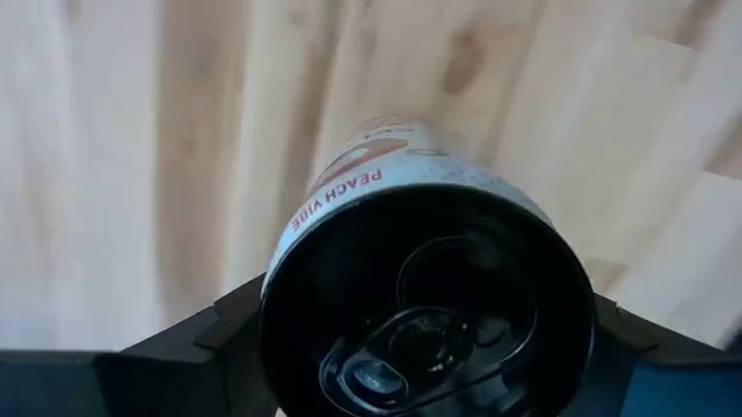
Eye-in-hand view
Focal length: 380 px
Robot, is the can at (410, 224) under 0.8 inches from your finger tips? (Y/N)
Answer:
N
